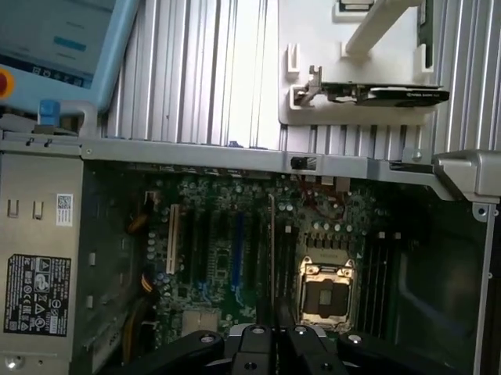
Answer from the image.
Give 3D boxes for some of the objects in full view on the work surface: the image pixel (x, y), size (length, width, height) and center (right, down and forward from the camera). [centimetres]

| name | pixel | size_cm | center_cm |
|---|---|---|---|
| white plastic holder | [293, 54] | [4.1, 1.7, 2.5] | [5.3, -16.2, 39.5] |

